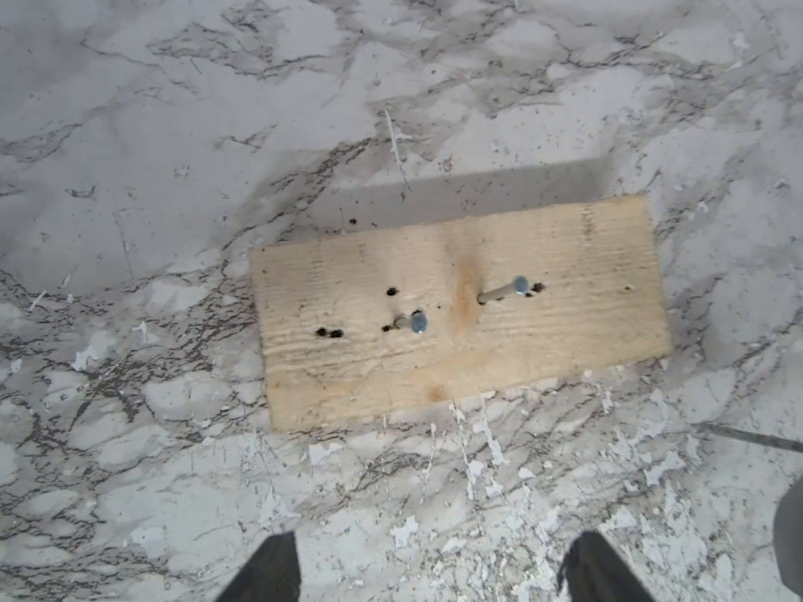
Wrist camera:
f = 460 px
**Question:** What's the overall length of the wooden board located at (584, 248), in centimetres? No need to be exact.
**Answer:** 20 centimetres.

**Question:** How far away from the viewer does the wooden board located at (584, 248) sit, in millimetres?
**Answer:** 231 millimetres.

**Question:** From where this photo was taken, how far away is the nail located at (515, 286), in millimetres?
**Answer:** 222 millimetres.

